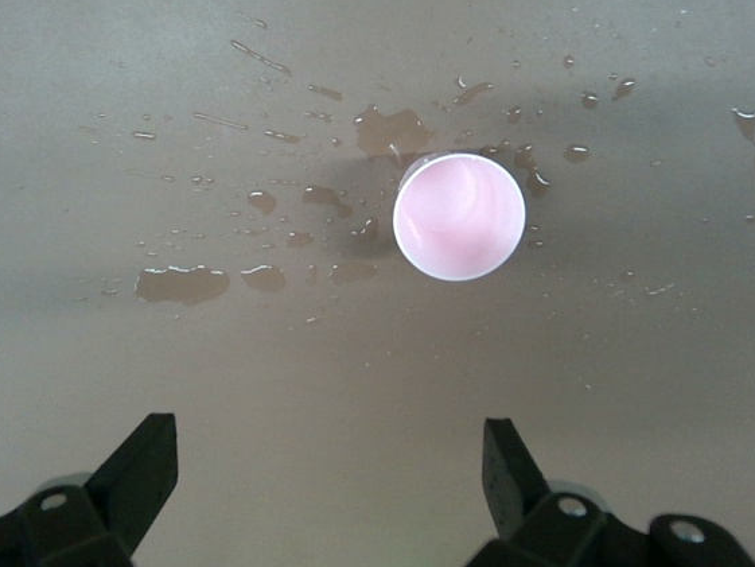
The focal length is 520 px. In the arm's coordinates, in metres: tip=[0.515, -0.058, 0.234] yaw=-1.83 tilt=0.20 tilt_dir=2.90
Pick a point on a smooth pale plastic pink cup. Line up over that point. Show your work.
Smooth pale plastic pink cup: at (459, 216)
Where the gripper would land: (348, 241)
Gap right in the picture: about 0.082 m
Gap up in the picture: about 0.021 m
Picture right, in the arm's axes = (cos(yaw), sin(yaw)) = (cos(-1.83), sin(-1.83)) = (-0.256, -0.967)
Picture up, in the arm's axes = (-sin(yaw), cos(yaw)) = (0.967, -0.256)
Move = gap right * picture right + gap up * picture up = 0.082 * (-0.256, -0.967) + 0.021 * (0.967, -0.256) = (-0.001, -0.085) m
Goal = tip + move = (0.515, -0.058) + (-0.001, -0.085) = (0.514, -0.143) m
Length of the move = sqrt((-0.001)^2 + (-0.085)^2) = 0.085 m
Lined up already (within 0.02 m)? 0.085 >= 0.02, so no
